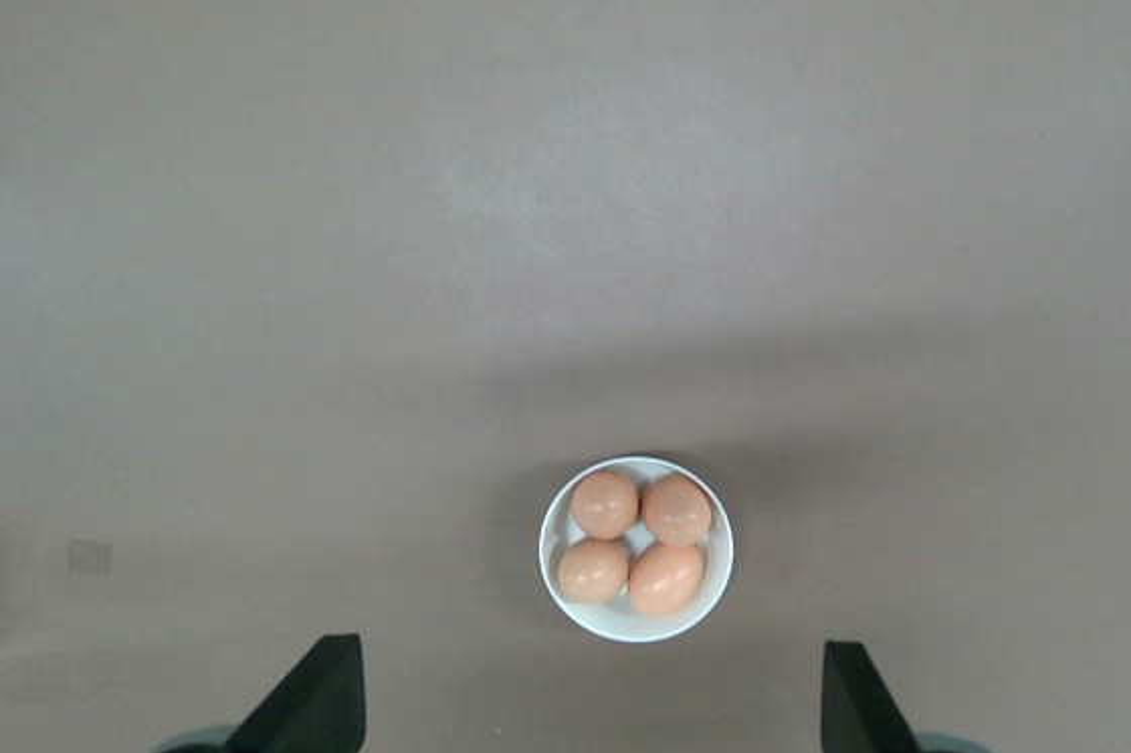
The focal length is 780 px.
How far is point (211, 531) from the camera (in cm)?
52.4
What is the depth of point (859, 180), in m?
0.491
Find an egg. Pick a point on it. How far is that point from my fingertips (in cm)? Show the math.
Where the fingertips would meet: pixel (599, 657), depth ~ 16.4 cm
Egg: pixel (667, 576), depth ~ 48.1 cm
Forward = object depth - fingertip depth = 48.1 - 16.4 = 31.7 cm
Right of the fingertips ~ 2.1 cm
Down from the fingertips ~ 6.6 cm
Distance = sqrt(forward**2 + right**2 + down**2) = sqrt(31.7**2 + 2.1**2 + 6.6**2) = 32.4 cm
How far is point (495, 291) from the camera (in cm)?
50.1
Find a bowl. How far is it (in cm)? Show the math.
Position in the image: (612, 620)
Edge pixels: (540, 550), (732, 550)
Size in the image = 732 - 540 = 192 px
Physical size ~ 12.2 cm
Distance = focal length * physical size / size in the image = 780 * 12.2 / 192 = 49.6 cm
